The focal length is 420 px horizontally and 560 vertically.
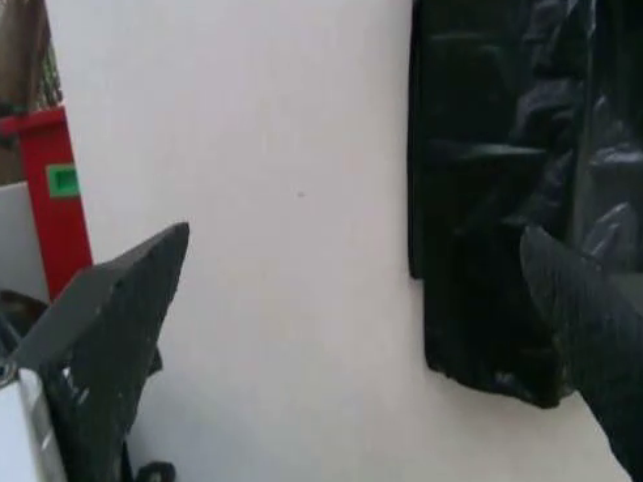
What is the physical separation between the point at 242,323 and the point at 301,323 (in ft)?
0.256

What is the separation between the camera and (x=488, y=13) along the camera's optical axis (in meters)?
0.437

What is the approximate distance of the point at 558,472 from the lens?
0.616 meters

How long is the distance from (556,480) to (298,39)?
58.6 centimetres

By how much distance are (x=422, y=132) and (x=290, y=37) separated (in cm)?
16.9

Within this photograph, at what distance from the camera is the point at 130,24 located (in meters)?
0.476

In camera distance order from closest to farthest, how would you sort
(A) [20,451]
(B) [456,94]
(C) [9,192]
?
1. (A) [20,451]
2. (B) [456,94]
3. (C) [9,192]

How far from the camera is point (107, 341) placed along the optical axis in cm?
8.5

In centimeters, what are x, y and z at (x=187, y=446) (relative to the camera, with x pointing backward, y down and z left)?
(-61.0, 22.2, 19.2)

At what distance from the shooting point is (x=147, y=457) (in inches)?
24.21

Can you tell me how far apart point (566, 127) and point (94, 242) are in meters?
0.560

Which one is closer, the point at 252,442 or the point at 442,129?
the point at 442,129

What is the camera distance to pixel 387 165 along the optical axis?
51.2 cm

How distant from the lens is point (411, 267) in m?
0.528

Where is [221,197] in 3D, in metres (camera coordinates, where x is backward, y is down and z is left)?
(-0.523, -0.040, 0.122)

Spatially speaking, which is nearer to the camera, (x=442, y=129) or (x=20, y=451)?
(x=20, y=451)

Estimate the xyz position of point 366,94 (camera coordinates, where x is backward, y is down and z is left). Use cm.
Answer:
(-49.2, -12.7, -5.3)

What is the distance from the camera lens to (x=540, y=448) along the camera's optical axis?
1.990 feet

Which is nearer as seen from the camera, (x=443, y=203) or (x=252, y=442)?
(x=443, y=203)

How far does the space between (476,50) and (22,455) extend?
0.472 m

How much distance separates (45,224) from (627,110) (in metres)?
0.816

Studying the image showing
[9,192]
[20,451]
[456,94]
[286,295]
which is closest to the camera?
[20,451]

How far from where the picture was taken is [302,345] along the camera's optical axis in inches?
22.46
